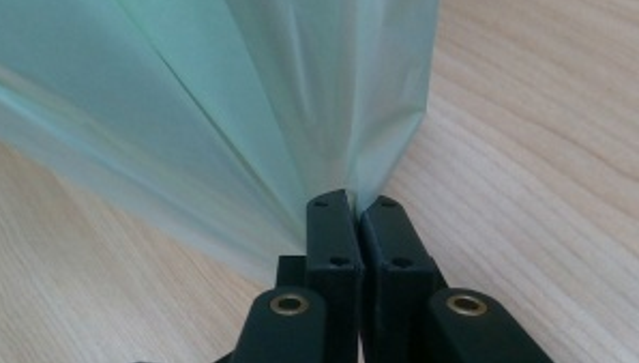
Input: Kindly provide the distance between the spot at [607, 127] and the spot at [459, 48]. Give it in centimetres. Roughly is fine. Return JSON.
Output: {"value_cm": 7}
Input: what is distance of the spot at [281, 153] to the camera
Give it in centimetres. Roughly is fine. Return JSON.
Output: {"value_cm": 16}
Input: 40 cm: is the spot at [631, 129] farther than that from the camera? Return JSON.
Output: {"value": false}
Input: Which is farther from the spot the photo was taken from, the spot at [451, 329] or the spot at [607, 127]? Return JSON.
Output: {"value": "spot at [607, 127]"}
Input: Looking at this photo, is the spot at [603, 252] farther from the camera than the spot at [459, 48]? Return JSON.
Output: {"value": false}
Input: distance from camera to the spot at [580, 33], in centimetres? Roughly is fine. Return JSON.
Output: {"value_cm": 23}
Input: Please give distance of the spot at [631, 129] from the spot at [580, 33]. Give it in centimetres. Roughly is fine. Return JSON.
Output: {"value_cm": 6}
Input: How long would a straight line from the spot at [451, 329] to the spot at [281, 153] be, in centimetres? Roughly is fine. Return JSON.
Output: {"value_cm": 11}
